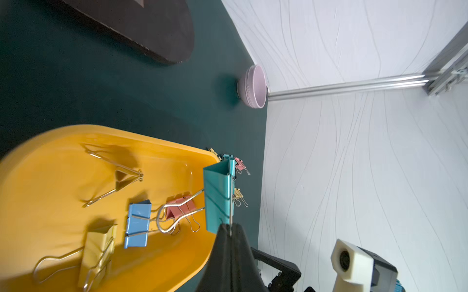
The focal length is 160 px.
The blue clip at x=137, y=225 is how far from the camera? 20.7 centimeters
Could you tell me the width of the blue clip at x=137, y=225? 2.5 centimeters
